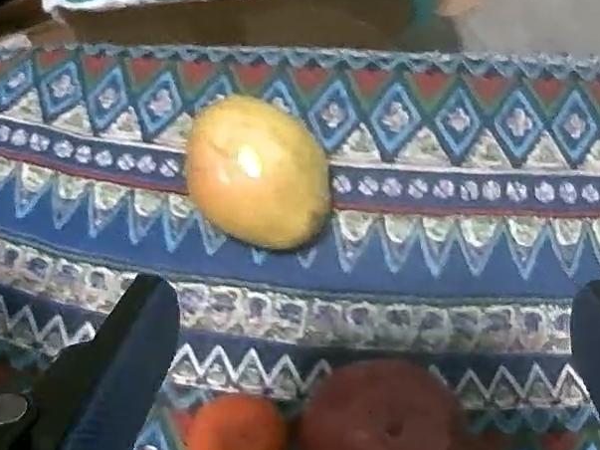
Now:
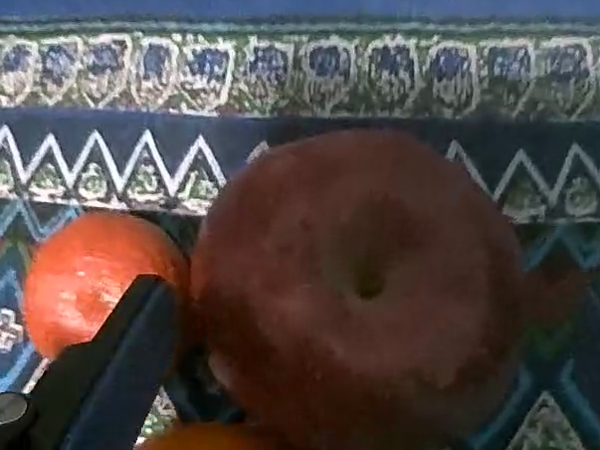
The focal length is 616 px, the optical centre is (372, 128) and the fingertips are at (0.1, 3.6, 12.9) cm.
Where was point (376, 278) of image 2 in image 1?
[398, 428]
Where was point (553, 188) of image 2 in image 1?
[488, 390]
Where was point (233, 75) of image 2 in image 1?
[305, 320]
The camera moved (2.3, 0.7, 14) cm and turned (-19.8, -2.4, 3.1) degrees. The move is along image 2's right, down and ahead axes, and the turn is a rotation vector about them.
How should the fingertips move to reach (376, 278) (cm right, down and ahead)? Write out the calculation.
Match in image 1: (398, 428)
Lens distortion: too large to triangulate
Depth: about 10.5 cm
Right of the camera = (x - centre x) * depth / focal length = (376 - 372) * 10.5 / 616 = 0.1 cm
Down from the camera = (y - centre y) * depth / focal length = (278 - 128) * 10.5 / 616 = 2.6 cm
Offset = (right, down, depth) - fingertips = (0.1, 2.6, 10.5) - (0.1, 3.6, 12.9) = (0.0, -1.0, -2.4) cm
Between the fingers? maybe
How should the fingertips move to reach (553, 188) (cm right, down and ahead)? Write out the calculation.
Match in image 1: (488, 390)
Lens distortion: too large to triangulate
Depth: about 16.8 cm
Right of the camera: about 5.1 cm
Down from the camera: about 1.7 cm
Offset = (right, down, depth) - fingertips = (5.1, 1.7, 16.8) - (0.1, 3.6, 12.9) = (5.0, -1.9, 3.9) cm
Between the fingers? no
